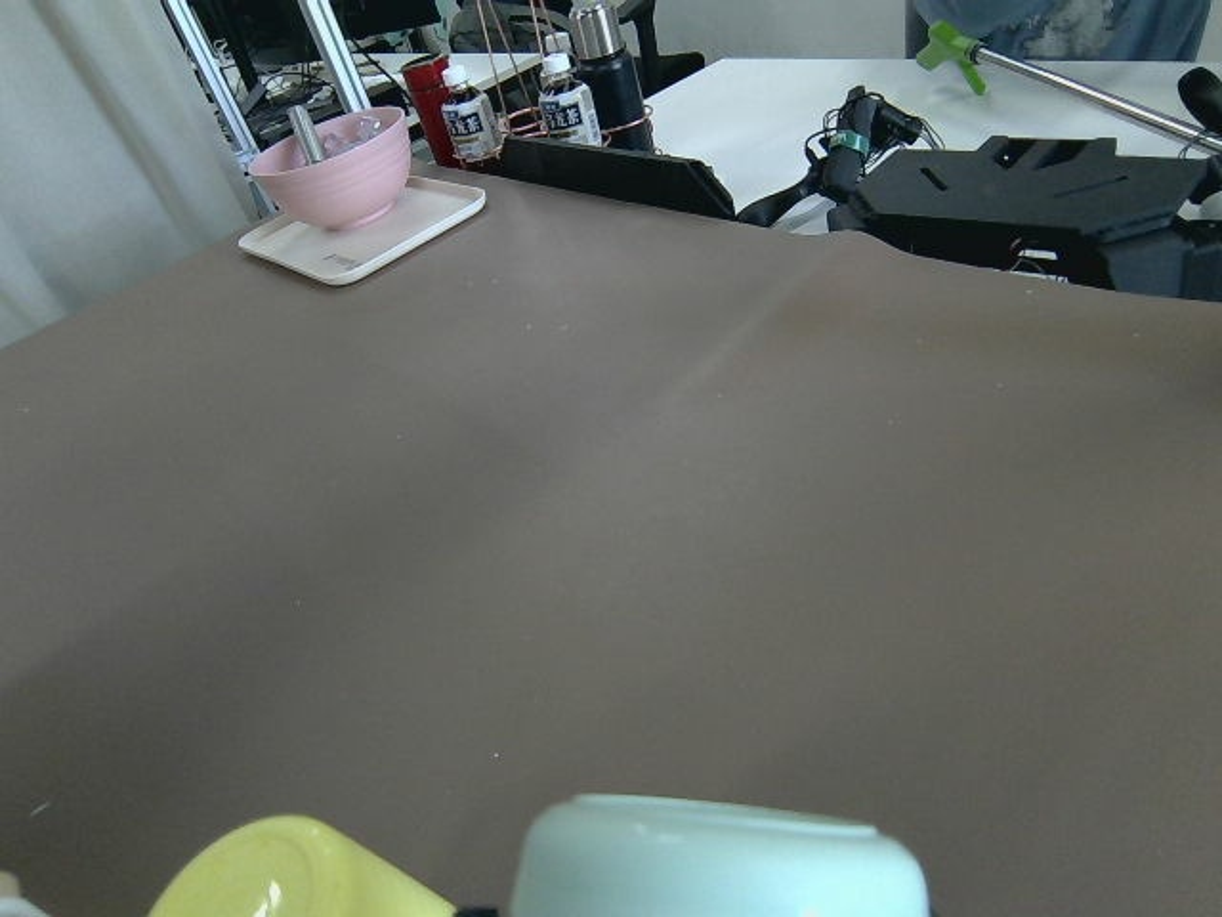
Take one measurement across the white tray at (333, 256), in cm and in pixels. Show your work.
True span ~ 25.9 cm
Edge pixels: (275, 261), (484, 200)
Span in the image = sqrt((484 - 275)**2 + (261 - 200)**2) = 218 px
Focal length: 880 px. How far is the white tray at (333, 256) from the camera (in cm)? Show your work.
Depth = focal length * true span / span in the image = 880 * 25.9 / 218 = 104.6 cm
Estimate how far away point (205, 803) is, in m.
0.438
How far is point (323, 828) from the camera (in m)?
0.212
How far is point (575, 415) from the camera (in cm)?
62.7
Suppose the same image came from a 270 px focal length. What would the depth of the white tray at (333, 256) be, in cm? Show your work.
Depth = focal length * true span / span in the image = 270 * 25.9 / 218 = 32.1 cm
